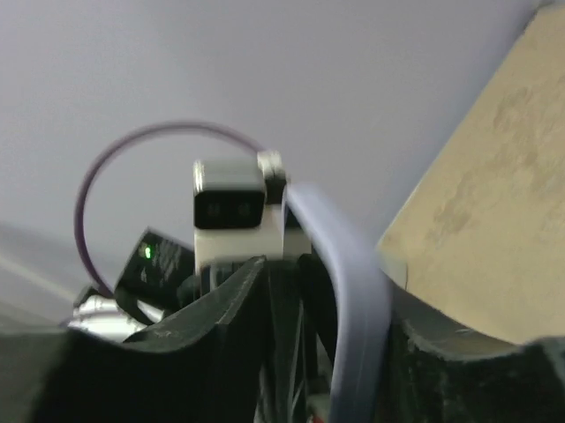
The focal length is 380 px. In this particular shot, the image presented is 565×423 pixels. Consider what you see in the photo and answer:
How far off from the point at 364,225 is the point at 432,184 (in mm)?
179

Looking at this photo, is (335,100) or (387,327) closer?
(387,327)

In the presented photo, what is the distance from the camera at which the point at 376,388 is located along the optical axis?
95 millimetres

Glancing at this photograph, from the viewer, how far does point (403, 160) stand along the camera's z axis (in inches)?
30.40

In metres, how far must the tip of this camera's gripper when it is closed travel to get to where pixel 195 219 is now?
0.110

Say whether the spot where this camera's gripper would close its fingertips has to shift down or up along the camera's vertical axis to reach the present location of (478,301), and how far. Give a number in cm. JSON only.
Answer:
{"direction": "down", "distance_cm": 8.8}

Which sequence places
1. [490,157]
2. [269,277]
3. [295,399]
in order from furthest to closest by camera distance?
[490,157]
[269,277]
[295,399]

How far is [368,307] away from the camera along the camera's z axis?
0.091 metres

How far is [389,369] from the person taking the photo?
0.092 m

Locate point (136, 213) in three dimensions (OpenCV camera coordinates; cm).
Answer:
(-30.1, 0.5, 82.1)

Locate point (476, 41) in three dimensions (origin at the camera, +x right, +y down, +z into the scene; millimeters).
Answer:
(373, -327, 708)

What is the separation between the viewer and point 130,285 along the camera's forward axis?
0.944ft

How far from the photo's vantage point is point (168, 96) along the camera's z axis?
0.733m

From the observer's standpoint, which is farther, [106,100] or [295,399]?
[106,100]

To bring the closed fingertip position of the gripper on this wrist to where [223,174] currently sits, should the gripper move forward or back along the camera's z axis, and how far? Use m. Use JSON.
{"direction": "forward", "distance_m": 0.075}

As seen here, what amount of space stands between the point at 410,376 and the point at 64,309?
98.3cm

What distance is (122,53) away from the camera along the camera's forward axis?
0.709m

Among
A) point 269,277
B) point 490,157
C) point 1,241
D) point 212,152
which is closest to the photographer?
point 269,277

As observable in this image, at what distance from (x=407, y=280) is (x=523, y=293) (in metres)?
0.216

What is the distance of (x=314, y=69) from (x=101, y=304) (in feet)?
1.720

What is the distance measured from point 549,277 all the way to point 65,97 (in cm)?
82.7

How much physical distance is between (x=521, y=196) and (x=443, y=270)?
15.1 centimetres

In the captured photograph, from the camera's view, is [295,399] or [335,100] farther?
[335,100]

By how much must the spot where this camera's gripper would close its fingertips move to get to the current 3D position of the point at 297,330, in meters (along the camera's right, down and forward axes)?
(-0.002, 0.035, 0.057)

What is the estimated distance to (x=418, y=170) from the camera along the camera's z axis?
0.779 meters

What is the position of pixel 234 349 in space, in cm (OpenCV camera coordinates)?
(-1.2, 3.6, 10.1)

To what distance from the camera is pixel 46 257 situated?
2.813ft
